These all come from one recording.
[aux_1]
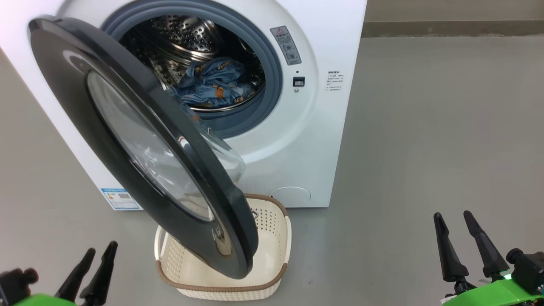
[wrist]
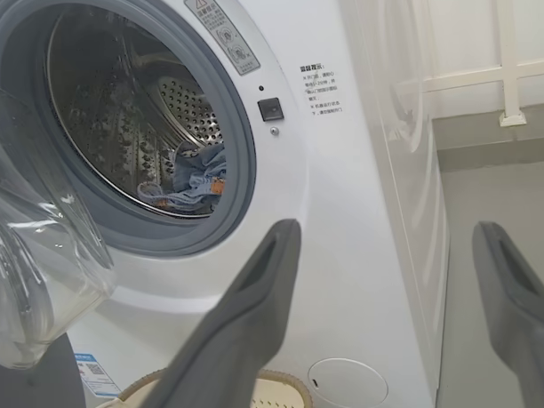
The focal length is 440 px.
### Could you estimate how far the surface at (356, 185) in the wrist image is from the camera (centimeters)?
43.0 centimetres

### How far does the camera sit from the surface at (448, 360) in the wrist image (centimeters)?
65.8 centimetres

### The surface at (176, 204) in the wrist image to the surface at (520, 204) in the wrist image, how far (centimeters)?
77.1 centimetres

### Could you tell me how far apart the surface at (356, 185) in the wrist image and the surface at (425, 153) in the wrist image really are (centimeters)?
31.2 centimetres

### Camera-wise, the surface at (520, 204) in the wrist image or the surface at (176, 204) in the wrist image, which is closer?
The surface at (176, 204) in the wrist image

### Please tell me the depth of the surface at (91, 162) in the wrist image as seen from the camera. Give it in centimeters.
69.8 centimetres

